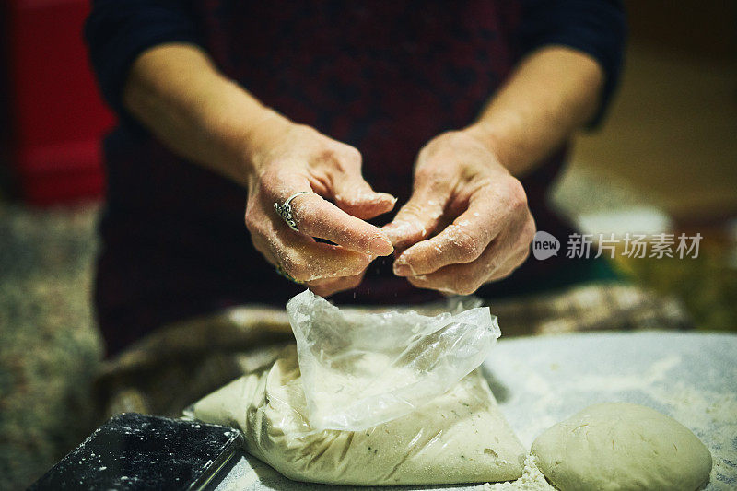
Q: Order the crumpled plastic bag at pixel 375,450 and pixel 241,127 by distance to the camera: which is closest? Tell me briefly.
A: It looks like the crumpled plastic bag at pixel 375,450 is nearer.
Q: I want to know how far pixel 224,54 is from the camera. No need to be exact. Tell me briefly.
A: About 782 millimetres from the camera.
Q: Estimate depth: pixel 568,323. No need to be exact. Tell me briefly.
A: The camera is 832 millimetres from pixel 568,323.
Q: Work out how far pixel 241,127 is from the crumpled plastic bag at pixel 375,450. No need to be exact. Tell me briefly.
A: My estimate is 277 millimetres.
